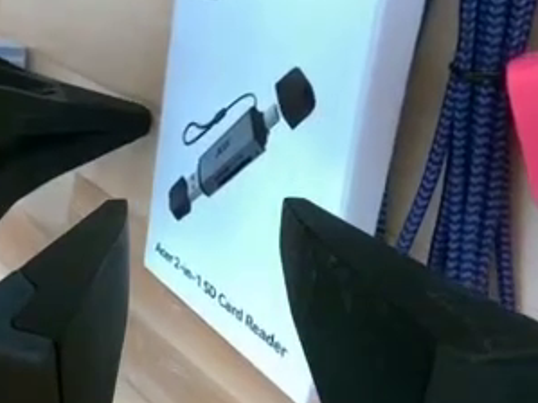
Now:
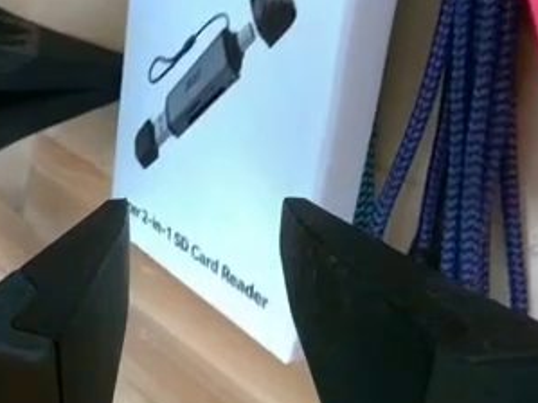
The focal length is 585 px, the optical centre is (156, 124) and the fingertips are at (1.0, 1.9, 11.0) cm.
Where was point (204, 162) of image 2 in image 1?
[232, 224]
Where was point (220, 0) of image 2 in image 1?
[248, 82]
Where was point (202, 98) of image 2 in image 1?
[231, 164]
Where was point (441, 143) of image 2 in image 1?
[443, 219]
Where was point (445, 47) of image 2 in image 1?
[447, 137]
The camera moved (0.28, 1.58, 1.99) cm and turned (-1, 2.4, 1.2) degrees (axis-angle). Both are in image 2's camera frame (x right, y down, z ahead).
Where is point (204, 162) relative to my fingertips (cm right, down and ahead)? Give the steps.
Same point in image 1: (232, 224)
Lens distortion: small
With the camera's turn undone = (232, 224) rotated by (1, -2.4, -1.2) degrees = (209, 212)
Parallax in y = 212 − 162 = 50 px
Pixels from centre = 212 − 124 = 88 px
Depth = (focal length × move down − pixels from centre × move ahead) / parallax = (585 × 1.58 − 88 × 1.99) / 50 = (924.3 − 175.12) / 50 = 749.18 / 50 = 15.0 cm
Right of the camera = (x − centre x) × depth / focal length = (204 − 156) × 15.0 / 585 = 1.2 cm
Down from the camera = (y − centre y) × depth / focal length = (162 − 124) × 15.0 / 585 = 1.0 cm
Offset = (right, down, depth) − fingertips = (1.2, 1.0, 15.0) − (1.0, 1.9, 11.0) = (0.2, -0.9, 4.0) cm
Would the fingertips close on that exact spot? no
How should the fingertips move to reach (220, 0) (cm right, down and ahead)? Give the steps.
Same point in image 1: (248, 82)
Lens distortion: small
With the camera's turn undone = (248, 82) rotated by (1, -2.4, -1.2) degrees = (222, 70)
Parallax in y = 70 − 0 = 70 px
Pixels from centre = 70 − 124 = -54 px
Depth = (focal length × move down − pixels from centre × move ahead) / parallax = (585 × 1.58 − (-54) × 1.99) / 70 = (924.3 − (-107.46)) / 70 = 1031.76 / 70 = 14.7 cm
Right of the camera = (x − centre x) × depth / focal length = (220 − 156) × 14.7 / 585 = 1.6 cm
Down from the camera = (y − centre y) × depth / focal length = (0 − 124) × 14.7 / 585 = -3.1 cm
Offset = (right, down, depth) − fingertips = (1.6, -3.1, 14.7) − (1.0, 1.9, 11.0) = (0.6, -5.0, 3.7) cm
Would the fingertips close on that exact spot? no
